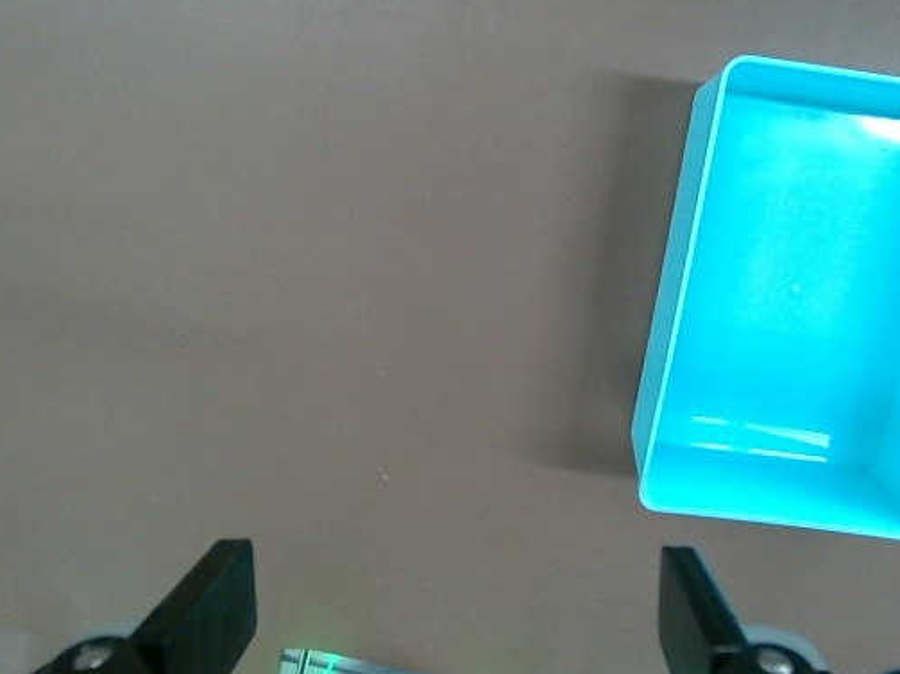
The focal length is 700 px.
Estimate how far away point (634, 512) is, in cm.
61.7
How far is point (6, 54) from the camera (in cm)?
52.8
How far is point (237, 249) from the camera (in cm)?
56.3
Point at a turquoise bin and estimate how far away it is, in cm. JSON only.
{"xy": [865, 217], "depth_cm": 54.8}
